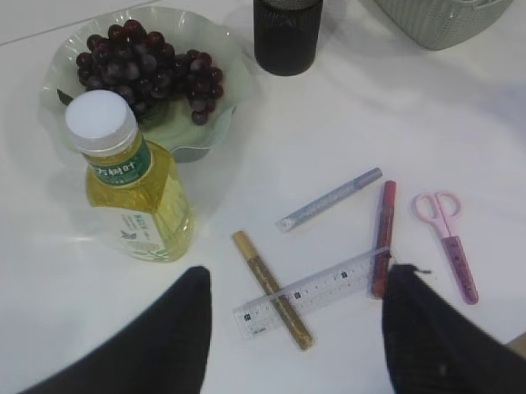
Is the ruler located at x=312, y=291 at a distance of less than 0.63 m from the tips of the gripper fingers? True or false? True.
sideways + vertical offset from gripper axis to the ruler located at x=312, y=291 0.018 m to the right, 0.188 m down.
